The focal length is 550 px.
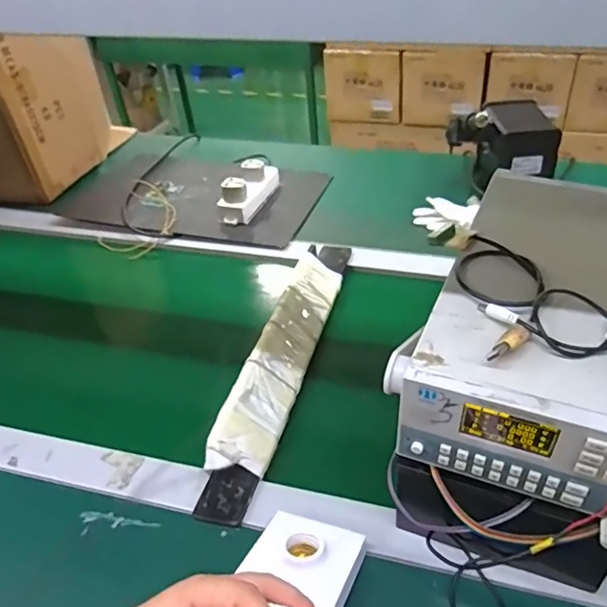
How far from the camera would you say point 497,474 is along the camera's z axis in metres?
0.384

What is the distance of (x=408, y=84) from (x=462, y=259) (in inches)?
72.95

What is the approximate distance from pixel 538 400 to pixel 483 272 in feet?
0.494

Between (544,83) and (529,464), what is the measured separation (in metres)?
1.989

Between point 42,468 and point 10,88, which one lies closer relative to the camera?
point 42,468

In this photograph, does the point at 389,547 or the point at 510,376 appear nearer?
the point at 510,376

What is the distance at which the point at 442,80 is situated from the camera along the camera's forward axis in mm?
2073

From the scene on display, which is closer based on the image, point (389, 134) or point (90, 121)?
point (90, 121)

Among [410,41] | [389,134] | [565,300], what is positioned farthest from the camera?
[389,134]

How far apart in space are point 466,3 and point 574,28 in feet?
1.260

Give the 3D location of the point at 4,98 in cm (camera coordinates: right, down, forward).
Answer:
(-49.6, -33.9, 98.7)

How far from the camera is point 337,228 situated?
987 mm

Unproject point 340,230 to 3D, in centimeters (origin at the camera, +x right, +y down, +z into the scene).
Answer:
(6.7, -12.9, 98.7)

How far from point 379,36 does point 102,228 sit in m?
1.449

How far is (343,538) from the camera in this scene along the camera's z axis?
0.469 m

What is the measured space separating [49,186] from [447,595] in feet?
3.253

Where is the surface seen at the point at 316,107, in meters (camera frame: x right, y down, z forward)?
(0.059, -0.822, 2.370)

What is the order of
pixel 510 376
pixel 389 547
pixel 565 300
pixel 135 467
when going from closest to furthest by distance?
pixel 510 376 < pixel 565 300 < pixel 389 547 < pixel 135 467

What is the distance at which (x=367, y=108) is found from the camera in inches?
88.46

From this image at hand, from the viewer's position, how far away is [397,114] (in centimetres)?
220.9

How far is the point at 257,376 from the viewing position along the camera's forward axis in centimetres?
62.9

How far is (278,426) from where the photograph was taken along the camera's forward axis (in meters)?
0.604

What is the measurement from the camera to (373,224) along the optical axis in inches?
40.48
